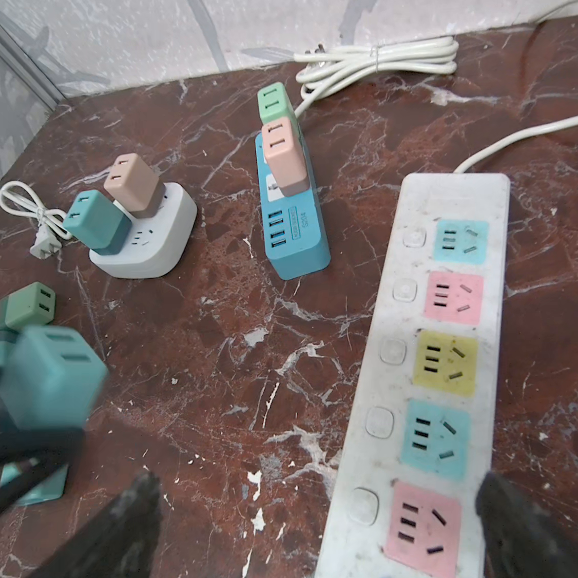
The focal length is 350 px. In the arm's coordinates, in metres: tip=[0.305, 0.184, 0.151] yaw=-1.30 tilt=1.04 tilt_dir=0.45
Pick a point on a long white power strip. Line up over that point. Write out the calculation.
Long white power strip: at (401, 546)
Where the gripper would land: (374, 502)
Offset right in the picture ~ 0.013 m
Offset up in the picture ~ -0.018 m
Picture right, in the arm's axes = (cos(yaw), sin(yaw)) = (cos(-1.30), sin(-1.30)) = (0.267, -0.964)
Picture up, in the arm's axes = (-sin(yaw), cos(yaw)) = (0.964, 0.267)
Move = offset right * picture right + offset up * picture up = 0.013 * (0.267, -0.964) + (-0.018) * (0.964, 0.267) = (-0.014, -0.017) m
Goal = tip + move = (0.305, 0.184) + (-0.014, -0.017) = (0.291, 0.167) m
Distance to move = sqrt((-0.014)**2 + (-0.017)**2) = 0.022 m
Already lined up (within 0.02 m)? 0.022 >= 0.02, so no
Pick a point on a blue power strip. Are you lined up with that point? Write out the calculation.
Blue power strip: at (295, 240)
Where the gripper would land: (374, 502)
Offset right in the picture ~ -0.047 m
Offset up in the picture ~ 0.177 m
Picture right, in the arm's axes = (cos(yaw), sin(yaw)) = (cos(-1.30), sin(-1.30)) = (0.267, -0.964)
Picture up, in the arm's axes = (-sin(yaw), cos(yaw)) = (0.964, 0.267)
Move = offset right * picture right + offset up * picture up = -0.047 * (0.267, -0.964) + 0.177 * (0.964, 0.267) = (0.158, 0.093) m
Goal = tip + move = (0.305, 0.184) + (0.158, 0.093) = (0.463, 0.277) m
Distance to move = sqrt(0.158**2 + 0.093**2) = 0.183 m
Lined up (within 0.02 m)? 0.183 >= 0.02, so no
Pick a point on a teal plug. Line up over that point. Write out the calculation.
Teal plug: at (97, 220)
Where the gripper would land: (374, 502)
Offset right in the picture ~ -0.230 m
Offset up in the picture ~ 0.217 m
Picture right, in the arm's axes = (cos(yaw), sin(yaw)) = (cos(-1.30), sin(-1.30)) = (0.267, -0.964)
Picture up, in the arm's axes = (-sin(yaw), cos(yaw)) = (0.964, 0.267)
Move = offset right * picture right + offset up * picture up = -0.230 * (0.267, -0.964) + 0.217 * (0.964, 0.267) = (0.148, 0.280) m
Goal = tip + move = (0.305, 0.184) + (0.148, 0.280) = (0.453, 0.464) m
Distance to move = sqrt(0.148**2 + 0.280**2) = 0.317 m
Already lined up (within 0.02 m)? 0.317 >= 0.02, so no
